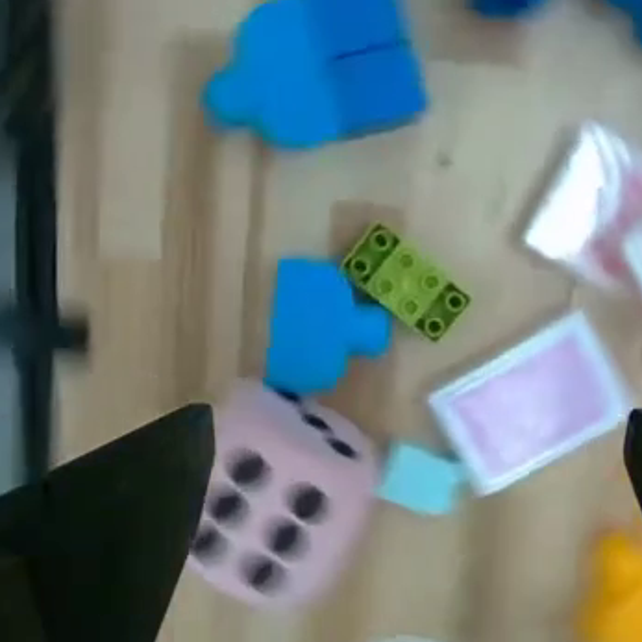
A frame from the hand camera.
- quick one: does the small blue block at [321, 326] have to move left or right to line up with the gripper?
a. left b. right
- b
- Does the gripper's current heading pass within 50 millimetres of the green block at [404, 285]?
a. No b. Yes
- b
